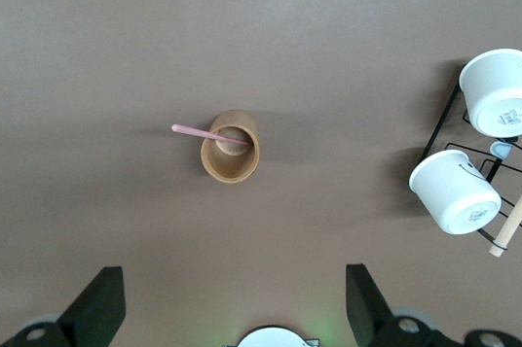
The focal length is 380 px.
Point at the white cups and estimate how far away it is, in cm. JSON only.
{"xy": [503, 92], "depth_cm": 46.6}
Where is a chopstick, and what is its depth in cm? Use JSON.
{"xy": [208, 134], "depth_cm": 50.3}
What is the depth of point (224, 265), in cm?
68.4
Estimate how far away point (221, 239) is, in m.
0.672
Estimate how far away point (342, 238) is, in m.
0.674
